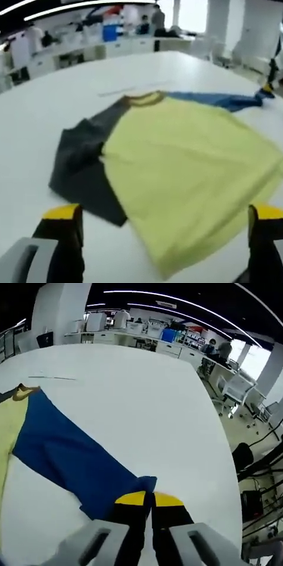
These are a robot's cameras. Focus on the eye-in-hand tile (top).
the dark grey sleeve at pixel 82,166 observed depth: 27.6 centimetres
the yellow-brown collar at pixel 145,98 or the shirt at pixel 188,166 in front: the shirt
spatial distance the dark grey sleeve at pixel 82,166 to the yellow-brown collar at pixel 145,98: 27.9 centimetres
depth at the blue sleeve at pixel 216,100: 45.9 centimetres
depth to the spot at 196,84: 57.2 centimetres
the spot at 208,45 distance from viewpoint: 217.0 centimetres
